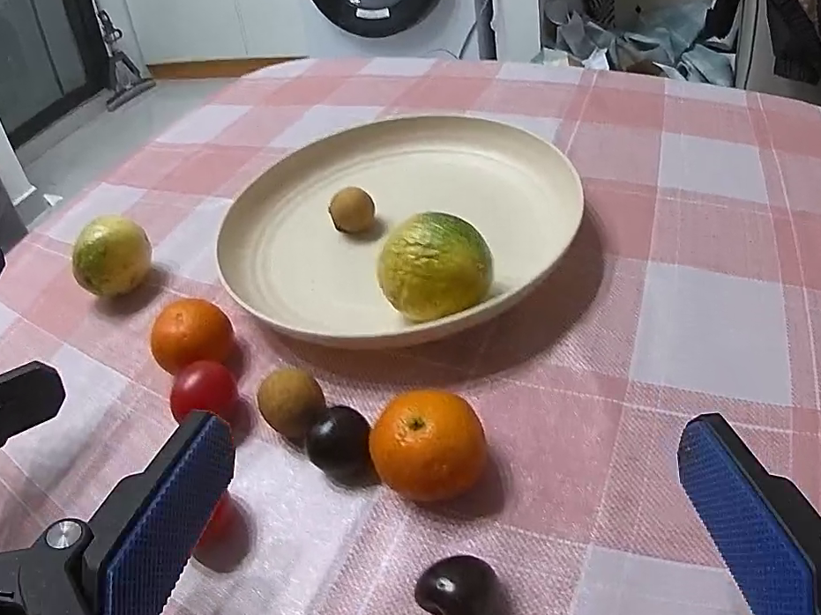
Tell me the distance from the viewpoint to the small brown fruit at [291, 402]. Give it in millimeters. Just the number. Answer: 196
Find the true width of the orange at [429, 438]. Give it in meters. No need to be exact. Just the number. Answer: 0.04
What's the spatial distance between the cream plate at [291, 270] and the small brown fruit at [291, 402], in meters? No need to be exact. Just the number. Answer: 0.10
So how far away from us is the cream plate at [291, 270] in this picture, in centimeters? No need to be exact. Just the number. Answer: 28
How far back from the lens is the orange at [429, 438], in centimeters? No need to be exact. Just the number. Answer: 17
